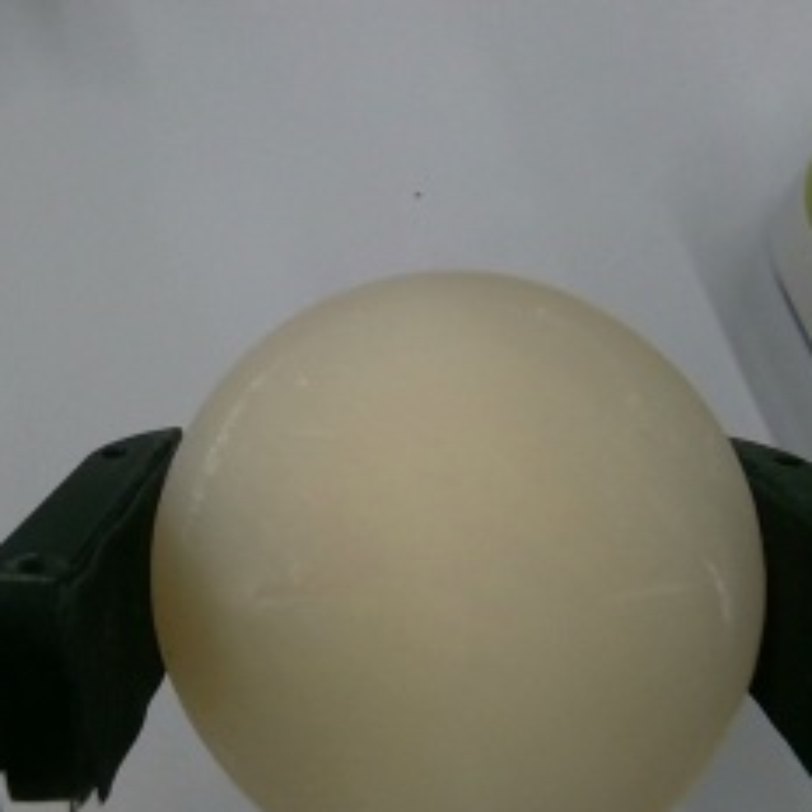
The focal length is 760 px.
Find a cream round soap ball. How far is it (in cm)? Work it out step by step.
Pixel: (460, 575)
Endpoints: (155, 556), (757, 556)
Apparent size = 757 - 155 = 602 px
Real size ≈ 6.1 cm
Distance = focal length * real size / apparent size = 760 * 6.1 / 602 = 7.7 cm
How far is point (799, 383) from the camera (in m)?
0.171
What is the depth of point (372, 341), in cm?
7.5
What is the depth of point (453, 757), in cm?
7.3
